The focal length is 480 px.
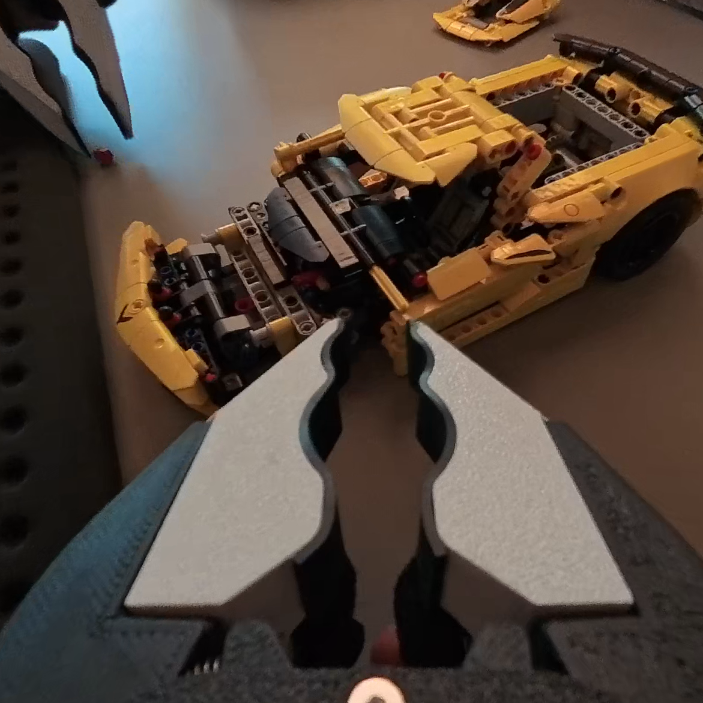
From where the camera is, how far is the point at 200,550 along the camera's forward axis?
71 millimetres

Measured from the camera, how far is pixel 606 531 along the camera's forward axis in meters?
0.069

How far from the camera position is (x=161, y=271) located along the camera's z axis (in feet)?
0.722

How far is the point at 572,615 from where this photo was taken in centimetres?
5.9

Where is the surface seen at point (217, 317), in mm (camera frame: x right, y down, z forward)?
(-51, -12, 195)

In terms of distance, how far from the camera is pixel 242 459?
0.286 feet

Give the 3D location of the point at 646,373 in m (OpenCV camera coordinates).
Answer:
(0.127, 0.010, 0.198)

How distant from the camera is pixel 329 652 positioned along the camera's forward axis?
145 mm

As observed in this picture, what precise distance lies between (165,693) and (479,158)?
0.189m

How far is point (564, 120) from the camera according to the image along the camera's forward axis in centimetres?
25.2

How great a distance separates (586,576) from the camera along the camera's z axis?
63 millimetres

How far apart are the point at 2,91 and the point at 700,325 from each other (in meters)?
0.423

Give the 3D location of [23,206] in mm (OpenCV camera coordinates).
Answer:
(-161, -70, 258)

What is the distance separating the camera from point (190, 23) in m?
0.436
